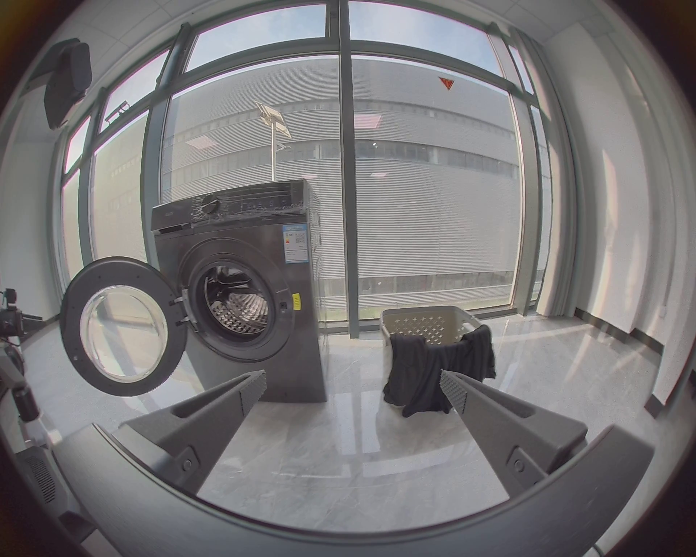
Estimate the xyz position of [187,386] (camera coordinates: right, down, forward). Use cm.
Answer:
(-82.3, 55.2, 70.2)

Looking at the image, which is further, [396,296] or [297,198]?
[396,296]

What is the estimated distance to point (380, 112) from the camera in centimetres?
94.8

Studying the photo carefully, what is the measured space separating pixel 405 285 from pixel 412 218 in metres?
0.46

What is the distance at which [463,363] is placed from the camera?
555 mm

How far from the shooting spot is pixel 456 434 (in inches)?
19.62

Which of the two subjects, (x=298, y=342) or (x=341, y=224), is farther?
(x=341, y=224)

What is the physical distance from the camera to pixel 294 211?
48.4 centimetres

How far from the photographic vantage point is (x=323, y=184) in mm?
1072

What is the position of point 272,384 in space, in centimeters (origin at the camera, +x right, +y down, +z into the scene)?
(-29.5, 41.2, 64.8)

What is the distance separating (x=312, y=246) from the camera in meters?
0.54

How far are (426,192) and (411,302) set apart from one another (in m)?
0.78

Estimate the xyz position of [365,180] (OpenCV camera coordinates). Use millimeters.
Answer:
(106, -608, 1084)

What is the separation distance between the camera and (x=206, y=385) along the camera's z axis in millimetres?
651

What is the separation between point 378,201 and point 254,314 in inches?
37.49

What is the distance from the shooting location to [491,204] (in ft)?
3.79

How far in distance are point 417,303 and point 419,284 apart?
0.15 meters

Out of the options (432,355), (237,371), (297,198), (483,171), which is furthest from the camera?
(483,171)

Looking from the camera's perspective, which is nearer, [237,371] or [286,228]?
[286,228]

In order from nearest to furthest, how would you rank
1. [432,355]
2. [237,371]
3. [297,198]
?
[297,198]
[432,355]
[237,371]

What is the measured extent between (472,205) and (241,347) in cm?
159.6

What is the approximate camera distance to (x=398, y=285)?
127.9 cm

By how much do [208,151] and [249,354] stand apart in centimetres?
134.2
